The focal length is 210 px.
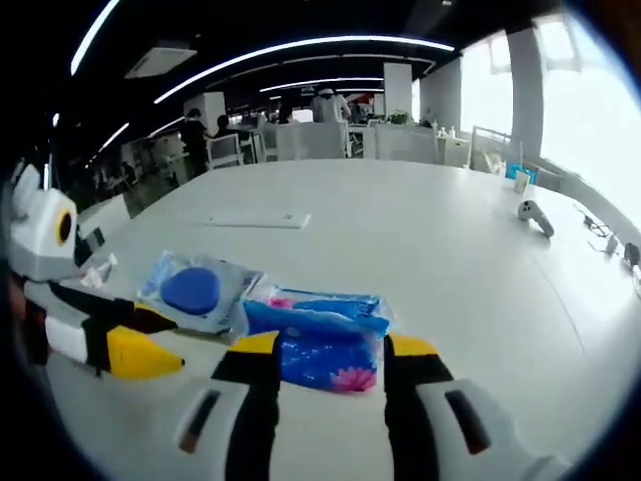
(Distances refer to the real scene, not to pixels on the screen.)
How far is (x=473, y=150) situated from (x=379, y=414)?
1.594m

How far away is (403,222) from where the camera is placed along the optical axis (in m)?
0.380

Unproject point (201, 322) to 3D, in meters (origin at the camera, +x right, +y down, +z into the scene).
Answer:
(-0.147, 0.091, 0.198)

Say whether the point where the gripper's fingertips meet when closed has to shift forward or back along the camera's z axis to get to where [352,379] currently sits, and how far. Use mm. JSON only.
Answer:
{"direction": "forward", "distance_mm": 19}

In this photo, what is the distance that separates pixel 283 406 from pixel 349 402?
5.5cm

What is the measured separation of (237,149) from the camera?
2.442 m

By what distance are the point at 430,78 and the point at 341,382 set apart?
240.07 inches

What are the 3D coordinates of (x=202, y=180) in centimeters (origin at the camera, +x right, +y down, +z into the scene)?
(-58.8, -29.2, 82.0)

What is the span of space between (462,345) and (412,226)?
24.1 cm

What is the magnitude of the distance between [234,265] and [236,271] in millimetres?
15

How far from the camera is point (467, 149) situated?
7.538 ft

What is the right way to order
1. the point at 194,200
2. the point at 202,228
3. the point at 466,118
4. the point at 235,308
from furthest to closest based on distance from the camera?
the point at 466,118
the point at 194,200
the point at 202,228
the point at 235,308

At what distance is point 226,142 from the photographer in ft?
7.548

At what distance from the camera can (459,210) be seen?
16.39 inches

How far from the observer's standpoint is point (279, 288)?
25.7cm

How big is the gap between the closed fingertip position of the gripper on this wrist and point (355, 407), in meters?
0.081

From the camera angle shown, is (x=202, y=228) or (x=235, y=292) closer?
(x=235, y=292)

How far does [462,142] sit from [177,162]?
505.7 centimetres

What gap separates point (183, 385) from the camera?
13.7 cm

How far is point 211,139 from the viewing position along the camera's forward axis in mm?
2260

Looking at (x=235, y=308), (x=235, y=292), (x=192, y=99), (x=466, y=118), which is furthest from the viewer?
(x=192, y=99)

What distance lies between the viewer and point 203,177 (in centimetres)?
87.3

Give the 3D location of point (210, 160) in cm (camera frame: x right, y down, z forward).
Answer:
(-156.7, -109.5, 230.9)

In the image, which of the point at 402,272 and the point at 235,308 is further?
the point at 402,272

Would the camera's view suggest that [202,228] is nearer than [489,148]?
Yes

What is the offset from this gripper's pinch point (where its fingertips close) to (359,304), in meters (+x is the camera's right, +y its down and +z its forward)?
(0.021, 0.011, 0.093)

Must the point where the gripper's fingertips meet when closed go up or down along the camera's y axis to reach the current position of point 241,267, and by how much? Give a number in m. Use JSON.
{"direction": "up", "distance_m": 0.023}
